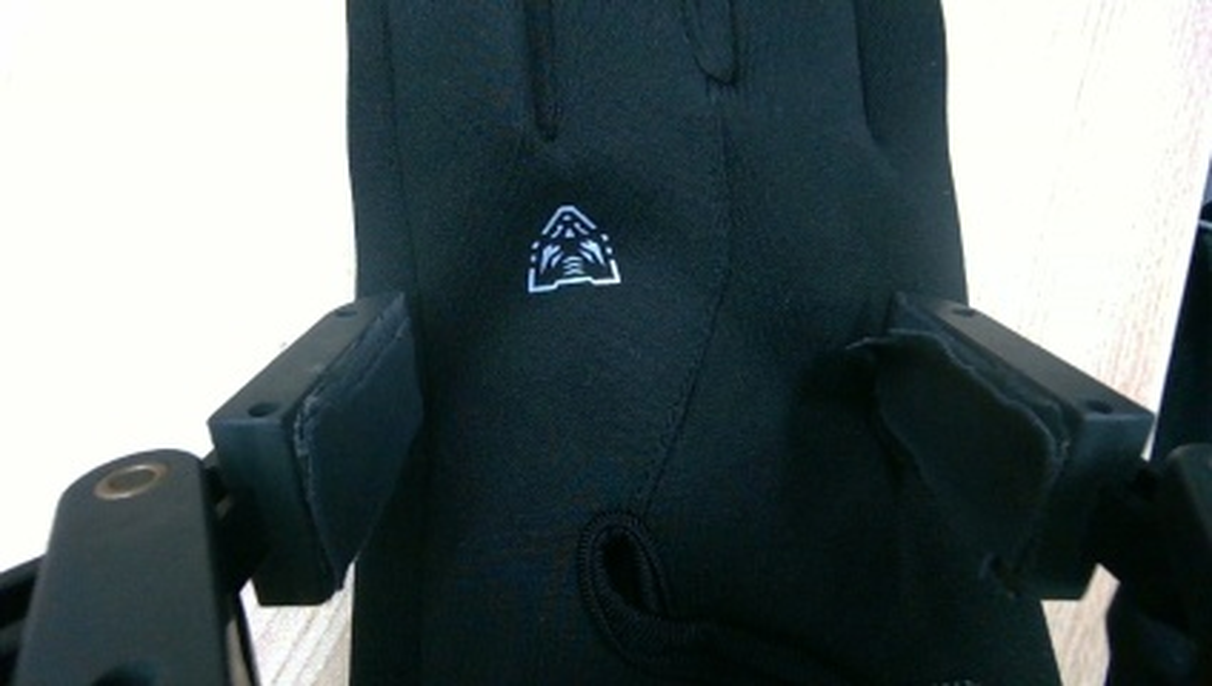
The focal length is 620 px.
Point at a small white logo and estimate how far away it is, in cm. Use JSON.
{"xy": [570, 250], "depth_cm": 9.9}
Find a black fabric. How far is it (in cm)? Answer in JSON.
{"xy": [713, 132], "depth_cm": 10.2}
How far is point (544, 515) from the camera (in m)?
0.091
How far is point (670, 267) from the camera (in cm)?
9.9
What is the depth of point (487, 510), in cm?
9.2
